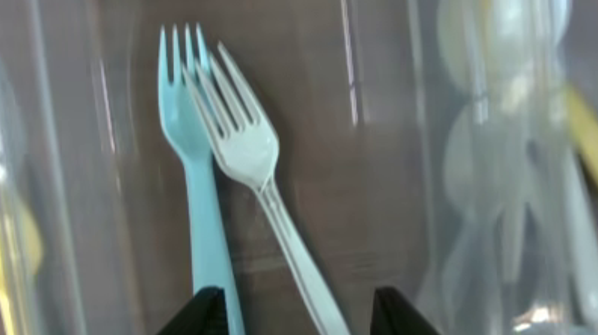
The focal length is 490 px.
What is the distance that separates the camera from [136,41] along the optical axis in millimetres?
217

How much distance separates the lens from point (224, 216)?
0.765 feet

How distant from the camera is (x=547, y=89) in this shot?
0.773ft

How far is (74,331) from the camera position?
22.8 centimetres

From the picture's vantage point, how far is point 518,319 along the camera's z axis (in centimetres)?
26.6

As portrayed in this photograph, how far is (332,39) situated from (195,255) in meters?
0.12

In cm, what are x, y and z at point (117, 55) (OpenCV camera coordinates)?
(-8.1, -5.0, 21.7)

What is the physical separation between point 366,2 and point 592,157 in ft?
0.46

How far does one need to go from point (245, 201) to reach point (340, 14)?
100 mm

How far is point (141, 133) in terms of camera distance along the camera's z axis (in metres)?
0.22

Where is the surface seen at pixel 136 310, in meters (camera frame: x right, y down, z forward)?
(-0.075, 0.066, 0.232)

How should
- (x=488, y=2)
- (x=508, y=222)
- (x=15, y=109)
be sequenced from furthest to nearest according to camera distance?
(x=508, y=222)
(x=488, y=2)
(x=15, y=109)

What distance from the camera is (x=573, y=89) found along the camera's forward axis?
24.1 centimetres

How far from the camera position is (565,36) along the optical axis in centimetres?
25.3

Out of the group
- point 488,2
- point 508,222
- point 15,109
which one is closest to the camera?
point 15,109

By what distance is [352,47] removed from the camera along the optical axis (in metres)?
0.23

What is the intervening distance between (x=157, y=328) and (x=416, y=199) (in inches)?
5.47

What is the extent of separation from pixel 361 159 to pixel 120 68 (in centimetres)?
12.0

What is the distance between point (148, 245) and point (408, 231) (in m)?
0.13

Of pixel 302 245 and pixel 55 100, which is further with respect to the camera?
pixel 302 245

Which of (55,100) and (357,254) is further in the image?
(357,254)

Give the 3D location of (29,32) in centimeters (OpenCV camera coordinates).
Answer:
(-11.7, -5.9, 21.0)
